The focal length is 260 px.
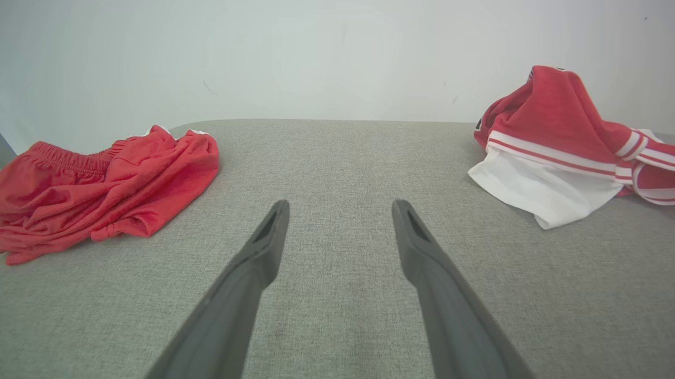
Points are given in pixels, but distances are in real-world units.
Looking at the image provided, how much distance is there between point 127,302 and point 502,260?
0.292m

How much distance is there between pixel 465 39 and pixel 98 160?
2.159 ft

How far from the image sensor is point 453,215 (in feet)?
0.785

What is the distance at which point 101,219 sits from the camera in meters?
0.212

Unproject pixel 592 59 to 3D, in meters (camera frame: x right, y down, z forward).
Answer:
(0.577, -0.323, 0.536)

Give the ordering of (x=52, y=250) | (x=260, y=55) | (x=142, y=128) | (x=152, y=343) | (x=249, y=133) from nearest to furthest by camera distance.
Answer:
(x=152, y=343), (x=52, y=250), (x=249, y=133), (x=260, y=55), (x=142, y=128)

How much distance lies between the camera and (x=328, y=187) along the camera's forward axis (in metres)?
0.271

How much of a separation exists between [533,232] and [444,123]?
0.260 m

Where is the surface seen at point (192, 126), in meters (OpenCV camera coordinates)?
(-0.274, -0.142, 0.475)

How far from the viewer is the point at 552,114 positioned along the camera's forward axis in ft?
0.747

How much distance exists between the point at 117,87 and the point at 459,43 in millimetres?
799

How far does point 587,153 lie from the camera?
0.724 feet

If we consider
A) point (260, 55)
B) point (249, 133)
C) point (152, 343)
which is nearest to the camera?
point (152, 343)

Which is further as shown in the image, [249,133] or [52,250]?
[249,133]

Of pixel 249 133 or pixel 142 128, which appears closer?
pixel 249 133

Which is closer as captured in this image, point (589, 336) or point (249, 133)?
point (589, 336)

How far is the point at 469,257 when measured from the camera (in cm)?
20.6

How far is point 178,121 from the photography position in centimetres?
63.6

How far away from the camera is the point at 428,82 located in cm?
57.7

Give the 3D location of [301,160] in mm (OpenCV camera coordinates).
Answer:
(-43, -51, 316)

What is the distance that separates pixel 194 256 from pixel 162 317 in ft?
0.165

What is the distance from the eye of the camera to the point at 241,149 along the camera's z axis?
1.139 ft

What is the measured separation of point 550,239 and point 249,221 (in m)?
0.272
